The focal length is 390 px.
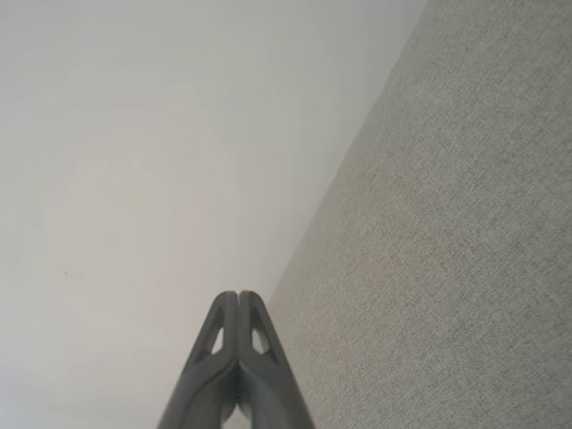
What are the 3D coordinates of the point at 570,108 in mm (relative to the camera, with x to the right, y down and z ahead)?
(115, -43, 174)

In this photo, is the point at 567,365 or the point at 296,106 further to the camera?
the point at 296,106

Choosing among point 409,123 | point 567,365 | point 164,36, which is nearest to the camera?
point 567,365

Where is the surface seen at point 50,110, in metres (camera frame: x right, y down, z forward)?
(-0.312, -0.140, 0.487)

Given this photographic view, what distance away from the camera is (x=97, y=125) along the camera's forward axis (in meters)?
0.51

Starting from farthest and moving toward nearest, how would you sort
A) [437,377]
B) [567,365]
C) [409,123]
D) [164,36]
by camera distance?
[164,36] > [409,123] > [437,377] > [567,365]

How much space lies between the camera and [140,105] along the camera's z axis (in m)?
0.52

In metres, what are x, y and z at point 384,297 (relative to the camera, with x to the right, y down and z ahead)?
(0.063, 0.054, 0.261)

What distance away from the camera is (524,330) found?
6.56 inches

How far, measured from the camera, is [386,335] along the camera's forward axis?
248mm

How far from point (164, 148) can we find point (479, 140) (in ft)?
1.40

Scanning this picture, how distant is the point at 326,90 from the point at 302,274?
11.36 inches

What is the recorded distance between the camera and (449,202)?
0.23 metres

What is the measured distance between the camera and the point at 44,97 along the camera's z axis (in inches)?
18.78

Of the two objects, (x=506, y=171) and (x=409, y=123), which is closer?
(x=506, y=171)

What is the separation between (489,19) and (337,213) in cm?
18.8

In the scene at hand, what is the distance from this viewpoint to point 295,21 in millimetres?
519

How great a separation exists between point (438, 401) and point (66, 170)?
21.18 inches

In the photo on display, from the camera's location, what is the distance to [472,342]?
189mm

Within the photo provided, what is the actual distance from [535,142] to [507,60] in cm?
5.8

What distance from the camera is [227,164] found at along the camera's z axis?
578 millimetres

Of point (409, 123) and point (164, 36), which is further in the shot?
point (164, 36)

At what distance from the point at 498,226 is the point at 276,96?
43.0 centimetres
